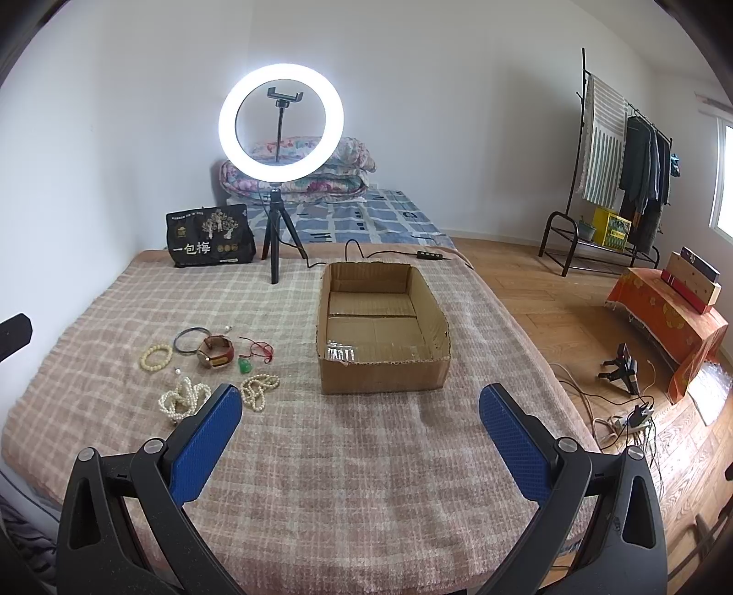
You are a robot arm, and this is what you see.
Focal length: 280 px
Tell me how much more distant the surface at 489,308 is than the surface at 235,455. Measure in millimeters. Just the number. 268
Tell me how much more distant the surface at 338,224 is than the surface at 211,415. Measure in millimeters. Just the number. 907
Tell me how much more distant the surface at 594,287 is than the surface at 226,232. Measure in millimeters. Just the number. 798
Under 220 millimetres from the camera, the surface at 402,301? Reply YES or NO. NO.
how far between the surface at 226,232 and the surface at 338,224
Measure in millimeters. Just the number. 459
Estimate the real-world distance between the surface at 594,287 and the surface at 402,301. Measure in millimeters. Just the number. 1745
